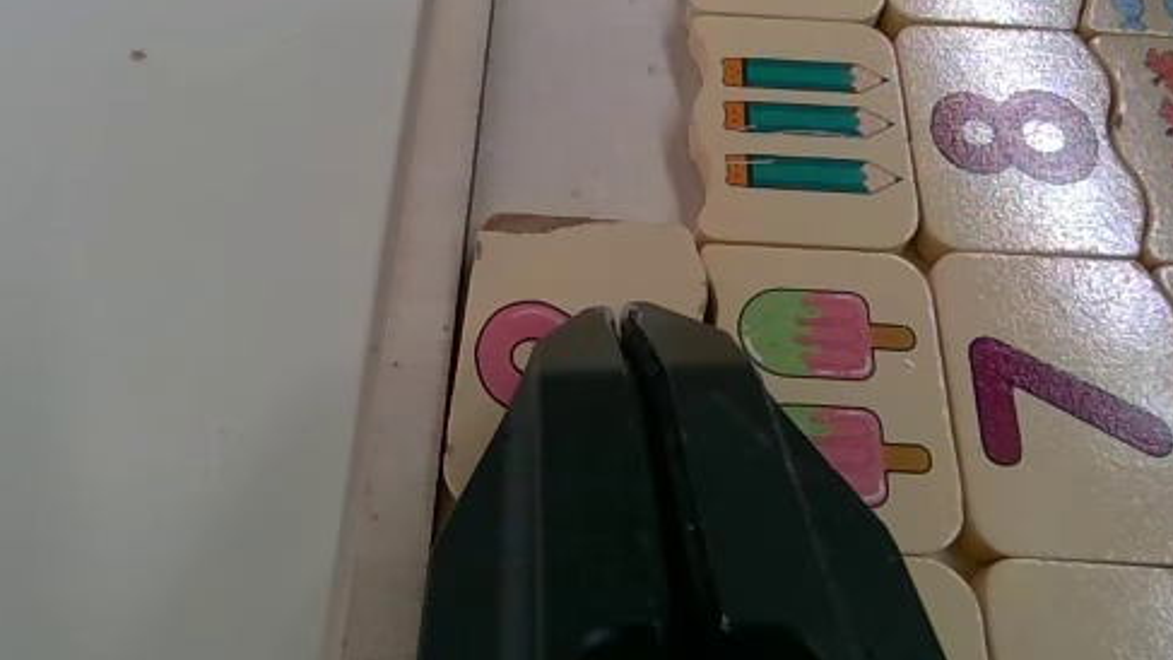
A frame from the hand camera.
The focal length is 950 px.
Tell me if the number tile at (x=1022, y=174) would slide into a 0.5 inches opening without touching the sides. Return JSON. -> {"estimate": false}
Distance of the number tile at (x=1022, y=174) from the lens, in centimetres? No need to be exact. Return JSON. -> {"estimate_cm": 12}
